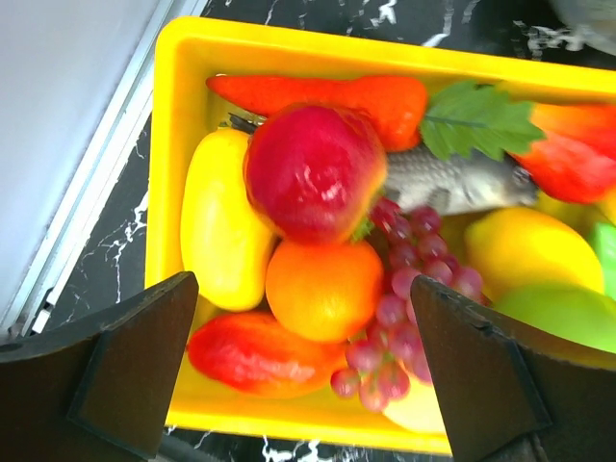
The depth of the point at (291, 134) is 173 mm.
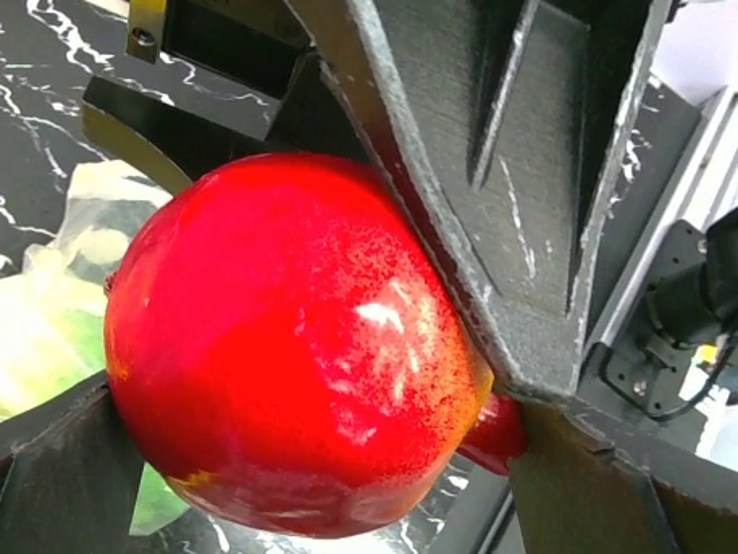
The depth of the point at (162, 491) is 321 mm.
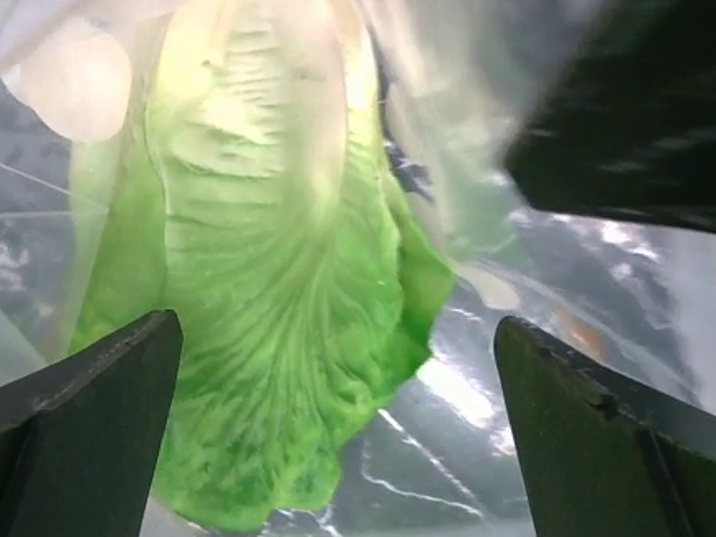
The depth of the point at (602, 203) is 85 mm.
